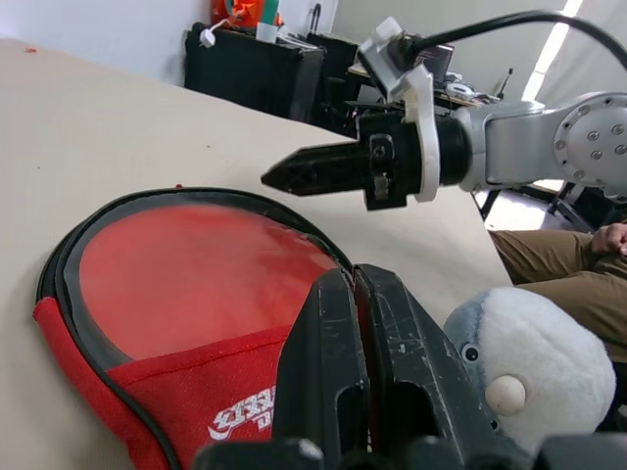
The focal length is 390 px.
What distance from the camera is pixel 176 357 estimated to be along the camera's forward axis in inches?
6.73

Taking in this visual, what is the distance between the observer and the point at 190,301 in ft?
0.663

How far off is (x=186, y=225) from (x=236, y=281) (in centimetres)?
7.0

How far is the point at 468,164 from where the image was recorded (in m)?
0.250

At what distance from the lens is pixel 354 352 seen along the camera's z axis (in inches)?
2.51

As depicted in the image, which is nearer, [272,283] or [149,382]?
[149,382]

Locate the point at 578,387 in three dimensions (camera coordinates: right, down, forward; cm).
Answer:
(10.9, 6.1, 15.8)

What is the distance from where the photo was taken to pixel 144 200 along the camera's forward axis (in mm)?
275

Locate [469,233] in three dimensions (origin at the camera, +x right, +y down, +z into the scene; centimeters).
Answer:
(17.2, -0.8, 42.9)

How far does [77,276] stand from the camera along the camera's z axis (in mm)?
189

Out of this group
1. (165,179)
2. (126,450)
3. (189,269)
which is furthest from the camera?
(165,179)

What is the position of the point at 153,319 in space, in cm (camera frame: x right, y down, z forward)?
(-7.6, 3.7, 18.1)

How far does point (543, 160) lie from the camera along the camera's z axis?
235 millimetres

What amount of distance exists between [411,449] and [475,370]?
129 millimetres

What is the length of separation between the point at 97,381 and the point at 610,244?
111.3 cm

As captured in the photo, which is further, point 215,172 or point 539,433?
point 215,172

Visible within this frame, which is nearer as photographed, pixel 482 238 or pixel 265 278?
pixel 265 278

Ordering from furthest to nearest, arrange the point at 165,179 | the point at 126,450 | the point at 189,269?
the point at 165,179, the point at 189,269, the point at 126,450

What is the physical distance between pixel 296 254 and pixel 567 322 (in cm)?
15.3

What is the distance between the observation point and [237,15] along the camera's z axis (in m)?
1.099

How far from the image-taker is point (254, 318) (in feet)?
0.654

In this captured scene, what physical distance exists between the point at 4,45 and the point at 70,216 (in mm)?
519

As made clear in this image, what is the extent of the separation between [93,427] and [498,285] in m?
0.315
